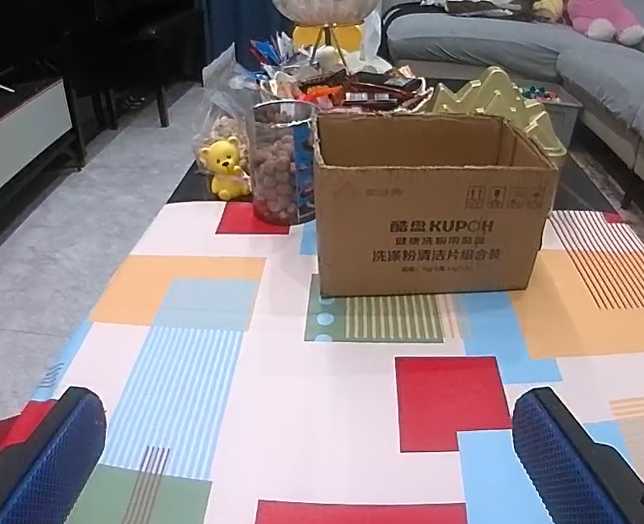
How far into the scene is the stand near (325, 1), counting from the camera in cm?
70.9 centimeters
How far away does the spot at pixel (632, 62) sit from the point where this was shot in cm?
161.7 centimeters
I'm trying to tell which is farther from the camera, the spot at pixel (363, 440) or the spot at pixel (149, 348).
the spot at pixel (149, 348)
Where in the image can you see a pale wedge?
The camera can't see the pale wedge from here.
Is a colourful patchwork cloth visible? True or false?
true
Point to the open brown cardboard box, then give the depth in cm.
(432, 202), 45.6 centimeters
